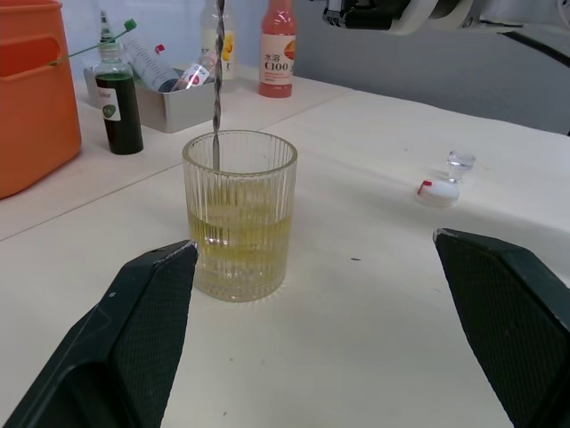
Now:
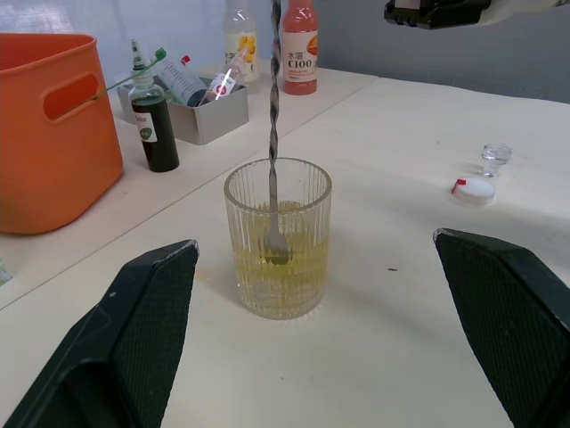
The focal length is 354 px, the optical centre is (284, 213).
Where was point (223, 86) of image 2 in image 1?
[195, 76]
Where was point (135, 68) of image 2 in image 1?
[103, 40]
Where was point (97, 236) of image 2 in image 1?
[43, 211]
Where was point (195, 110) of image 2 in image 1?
[165, 95]
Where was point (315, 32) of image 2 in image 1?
[293, 37]
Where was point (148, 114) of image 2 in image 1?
[112, 90]
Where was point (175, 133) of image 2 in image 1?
[141, 116]
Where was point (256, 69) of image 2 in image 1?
[233, 69]
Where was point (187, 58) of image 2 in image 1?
[161, 47]
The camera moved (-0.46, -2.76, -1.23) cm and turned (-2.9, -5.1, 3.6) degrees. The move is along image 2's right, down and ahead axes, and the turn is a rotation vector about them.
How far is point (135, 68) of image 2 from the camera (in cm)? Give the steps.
Same point in image 1: (103, 40)
Lens distortion: small
With the camera's turn undone = (103, 40) rotated by (2.9, 5.1, -3.6) degrees = (126, 36)
Parallax in y = 36 - 68 = -32 px
Pixels from centre = 36 - 213 = -177 px
Depth = (focal length * move down - pixels from centre * move ahead) / parallax = (354 * (-2.76) - (-177) * (-1.23)) / (-32) = (-977.04 - 217.71) / (-32) = -1194.75 / (-32) = 37.3 cm
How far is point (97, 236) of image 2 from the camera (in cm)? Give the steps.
Same point in image 1: (43, 211)
Lens distortion: small
With the camera's turn undone = (43, 211) rotated by (2.9, 5.1, -3.6) degrees = (86, 207)
Parallax in y = 207 - 236 = -29 px
Pixels from centre = 207 - 213 = -6 px
Depth = (focal length * move down - pixels from centre * move ahead) / parallax = (354 * (-2.76) - (-6) * (-1.23)) / (-29) = (-977.04 - 7.38) / (-29) = -984.42 / (-29) = 33.9 cm
